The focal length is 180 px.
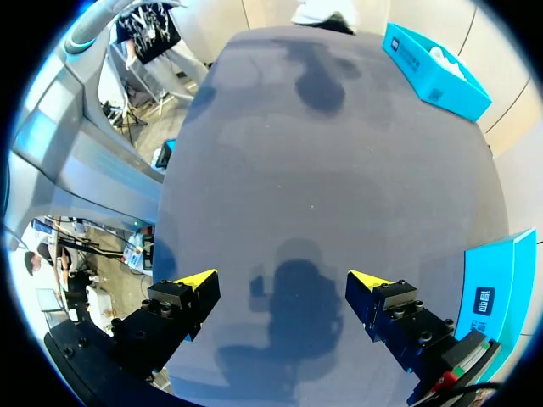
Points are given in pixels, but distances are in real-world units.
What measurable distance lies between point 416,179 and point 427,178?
3.3cm

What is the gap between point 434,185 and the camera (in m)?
0.261

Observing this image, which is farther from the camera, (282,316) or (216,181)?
(216,181)

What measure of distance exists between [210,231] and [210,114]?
10.93 inches

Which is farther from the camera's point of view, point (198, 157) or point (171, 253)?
point (198, 157)

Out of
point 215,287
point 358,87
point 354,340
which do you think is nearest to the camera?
point 215,287

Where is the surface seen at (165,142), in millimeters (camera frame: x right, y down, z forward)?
(-729, -413, 878)

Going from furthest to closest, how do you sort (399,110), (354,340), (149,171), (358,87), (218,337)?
(149,171) > (358,87) > (399,110) > (218,337) > (354,340)

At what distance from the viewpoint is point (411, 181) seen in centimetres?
26.9

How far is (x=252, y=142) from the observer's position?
0.321m

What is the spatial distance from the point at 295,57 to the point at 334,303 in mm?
628

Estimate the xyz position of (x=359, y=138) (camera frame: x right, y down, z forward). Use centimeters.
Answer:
(14.5, -13.4, 30.1)

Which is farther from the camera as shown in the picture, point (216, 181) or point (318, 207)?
point (216, 181)

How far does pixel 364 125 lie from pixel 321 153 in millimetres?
122

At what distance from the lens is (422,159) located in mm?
277

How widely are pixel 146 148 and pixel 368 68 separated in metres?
1.998

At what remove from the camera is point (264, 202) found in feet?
0.944

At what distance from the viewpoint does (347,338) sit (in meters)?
0.216

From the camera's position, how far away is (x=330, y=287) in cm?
24.3

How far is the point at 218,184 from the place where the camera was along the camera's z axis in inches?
12.03

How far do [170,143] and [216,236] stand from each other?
93.1 cm

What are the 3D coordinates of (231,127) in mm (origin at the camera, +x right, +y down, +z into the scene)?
(-110, -171, 338)

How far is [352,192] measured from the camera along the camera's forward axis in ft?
0.907
